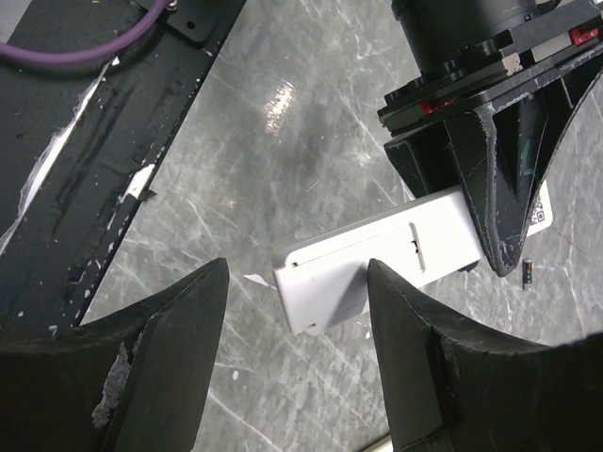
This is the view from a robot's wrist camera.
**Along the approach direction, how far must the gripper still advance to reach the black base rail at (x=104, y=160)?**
13.2 centimetres.

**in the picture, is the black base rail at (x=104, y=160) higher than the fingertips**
Yes.

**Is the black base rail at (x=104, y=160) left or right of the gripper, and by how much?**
15.0 centimetres to the left.

